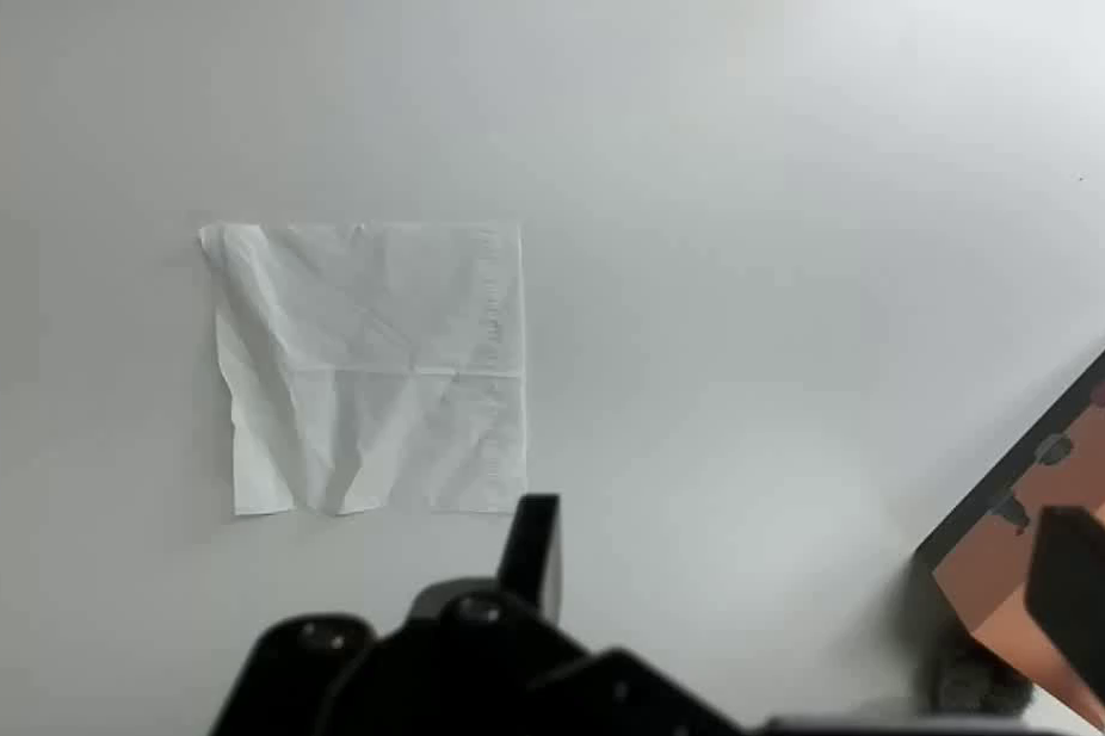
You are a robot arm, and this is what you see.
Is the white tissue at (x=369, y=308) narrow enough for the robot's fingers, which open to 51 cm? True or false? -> True
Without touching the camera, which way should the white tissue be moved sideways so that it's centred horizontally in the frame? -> right
